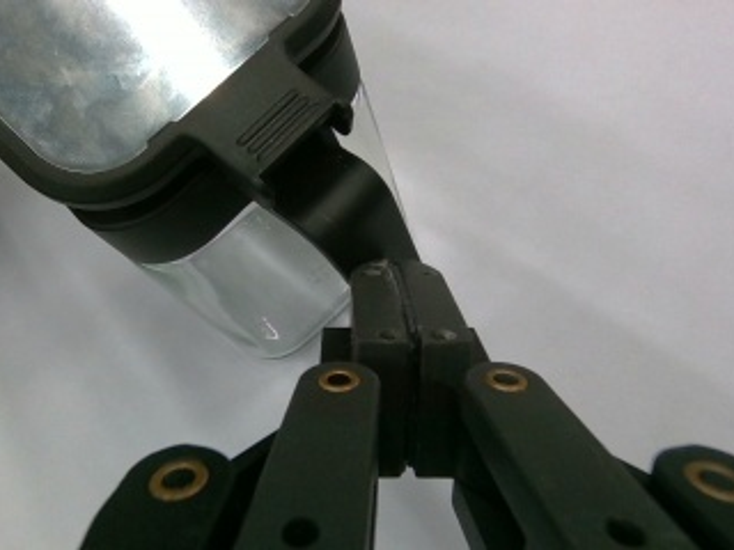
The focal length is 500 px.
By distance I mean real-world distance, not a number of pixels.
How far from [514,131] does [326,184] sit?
0.380ft

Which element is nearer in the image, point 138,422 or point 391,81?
point 138,422

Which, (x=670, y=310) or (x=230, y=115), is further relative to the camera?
(x=670, y=310)

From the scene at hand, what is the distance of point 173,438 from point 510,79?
7.16 inches

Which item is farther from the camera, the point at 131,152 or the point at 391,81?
the point at 391,81

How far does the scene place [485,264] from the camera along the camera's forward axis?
6.37 inches

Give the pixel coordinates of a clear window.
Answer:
(97, 79)

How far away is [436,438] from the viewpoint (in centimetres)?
7.8

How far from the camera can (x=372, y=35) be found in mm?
235

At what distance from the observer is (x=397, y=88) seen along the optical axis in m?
0.212

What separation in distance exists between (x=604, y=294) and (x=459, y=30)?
13.9cm

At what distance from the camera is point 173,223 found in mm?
100

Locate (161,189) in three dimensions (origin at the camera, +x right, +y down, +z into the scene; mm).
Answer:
(-41, -17, 97)

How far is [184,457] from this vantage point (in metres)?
0.059

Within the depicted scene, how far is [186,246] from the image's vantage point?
0.107 m

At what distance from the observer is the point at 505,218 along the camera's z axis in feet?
0.552

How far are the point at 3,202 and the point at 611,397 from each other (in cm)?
28.2

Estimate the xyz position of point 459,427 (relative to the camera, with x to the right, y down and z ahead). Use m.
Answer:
(0.014, 0.023, 0.076)
